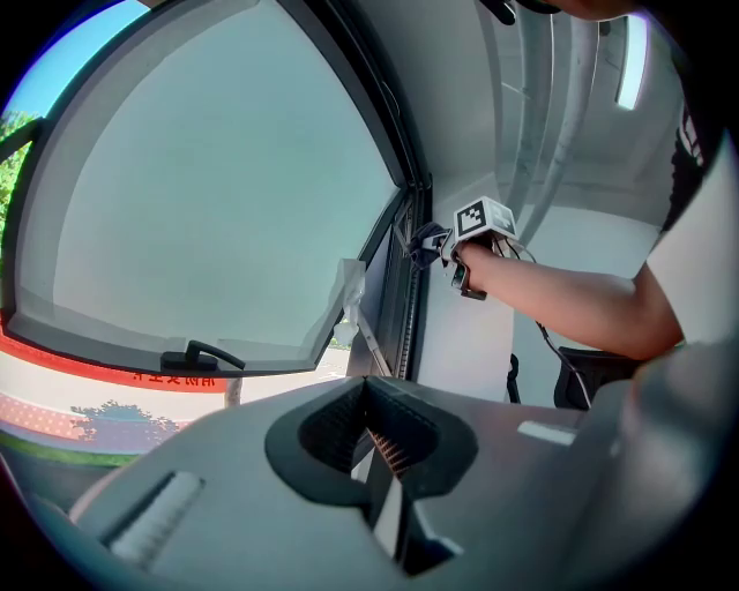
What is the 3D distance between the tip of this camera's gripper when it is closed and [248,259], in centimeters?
35.7

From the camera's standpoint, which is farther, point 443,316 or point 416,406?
point 443,316

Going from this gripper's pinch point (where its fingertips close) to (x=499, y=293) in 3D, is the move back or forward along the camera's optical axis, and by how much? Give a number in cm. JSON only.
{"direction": "forward", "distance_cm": 11.3}

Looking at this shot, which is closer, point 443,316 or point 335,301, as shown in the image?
point 443,316

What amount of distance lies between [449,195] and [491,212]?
1.616 feet

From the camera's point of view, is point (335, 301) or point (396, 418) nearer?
point (396, 418)

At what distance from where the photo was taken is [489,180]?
540 mm

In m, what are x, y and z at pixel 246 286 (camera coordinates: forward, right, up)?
(0.337, -0.267, 0.014)

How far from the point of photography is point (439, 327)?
1.601 ft

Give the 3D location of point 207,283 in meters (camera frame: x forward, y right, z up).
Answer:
(0.265, -0.310, 0.019)

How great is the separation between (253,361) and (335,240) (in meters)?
0.411

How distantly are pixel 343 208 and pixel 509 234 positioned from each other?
42.5 centimetres

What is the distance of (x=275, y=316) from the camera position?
422 mm

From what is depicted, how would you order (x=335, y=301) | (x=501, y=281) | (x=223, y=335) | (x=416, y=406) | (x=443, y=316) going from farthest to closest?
1. (x=335, y=301)
2. (x=443, y=316)
3. (x=223, y=335)
4. (x=501, y=281)
5. (x=416, y=406)

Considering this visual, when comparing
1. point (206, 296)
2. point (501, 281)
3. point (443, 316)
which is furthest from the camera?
point (443, 316)

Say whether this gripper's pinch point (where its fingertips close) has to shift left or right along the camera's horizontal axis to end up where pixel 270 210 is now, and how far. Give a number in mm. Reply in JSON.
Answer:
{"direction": "left", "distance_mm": 215}

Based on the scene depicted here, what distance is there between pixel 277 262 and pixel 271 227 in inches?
3.22

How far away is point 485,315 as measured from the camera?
17.16 inches

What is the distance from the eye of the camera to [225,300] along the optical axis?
30.6 centimetres

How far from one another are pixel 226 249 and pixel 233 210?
3.01 inches

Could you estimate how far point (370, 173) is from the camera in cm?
50.8

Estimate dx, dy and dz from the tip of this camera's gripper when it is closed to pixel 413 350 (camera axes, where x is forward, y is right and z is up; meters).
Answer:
(0.376, 0.125, -0.114)

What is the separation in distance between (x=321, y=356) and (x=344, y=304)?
209 millimetres

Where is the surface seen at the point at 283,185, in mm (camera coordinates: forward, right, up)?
(319, -183, 234)

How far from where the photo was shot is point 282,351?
476mm

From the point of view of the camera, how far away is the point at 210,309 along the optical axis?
0.283 meters

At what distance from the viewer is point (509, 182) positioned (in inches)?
29.52
